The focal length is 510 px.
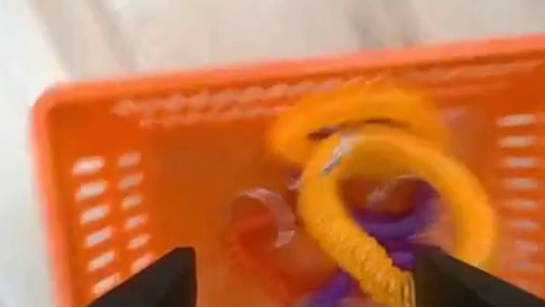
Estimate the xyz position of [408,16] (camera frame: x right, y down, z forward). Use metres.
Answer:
(0.050, -0.050, 0.190)

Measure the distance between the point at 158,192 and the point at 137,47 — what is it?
0.179 feet

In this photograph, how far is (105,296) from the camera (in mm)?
80

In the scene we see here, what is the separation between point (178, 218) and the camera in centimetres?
18.7

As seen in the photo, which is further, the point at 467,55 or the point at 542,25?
the point at 542,25

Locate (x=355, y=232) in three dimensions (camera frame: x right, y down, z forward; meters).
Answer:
(0.024, 0.023, 0.148)

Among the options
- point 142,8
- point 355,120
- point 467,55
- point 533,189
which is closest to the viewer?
point 467,55

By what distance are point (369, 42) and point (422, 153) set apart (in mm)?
58

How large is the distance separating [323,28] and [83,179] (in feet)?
0.337

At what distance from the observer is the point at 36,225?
0.195 m

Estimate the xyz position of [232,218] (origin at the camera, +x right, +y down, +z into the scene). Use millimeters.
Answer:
(-15, 24, 187)

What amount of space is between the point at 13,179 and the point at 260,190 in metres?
0.097

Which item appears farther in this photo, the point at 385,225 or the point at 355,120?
the point at 385,225

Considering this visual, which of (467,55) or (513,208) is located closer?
(467,55)

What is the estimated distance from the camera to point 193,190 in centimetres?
18.6

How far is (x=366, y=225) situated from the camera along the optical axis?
0.581 ft

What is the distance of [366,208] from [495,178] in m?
0.049

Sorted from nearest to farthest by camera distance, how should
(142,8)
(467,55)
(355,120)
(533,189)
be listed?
(467,55) → (355,120) → (533,189) → (142,8)

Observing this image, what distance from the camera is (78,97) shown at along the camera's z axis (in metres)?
0.123

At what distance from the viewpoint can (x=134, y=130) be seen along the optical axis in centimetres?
17.5

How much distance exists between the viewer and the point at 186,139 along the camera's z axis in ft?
0.606

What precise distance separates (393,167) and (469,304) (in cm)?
7.7

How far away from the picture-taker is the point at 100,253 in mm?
142
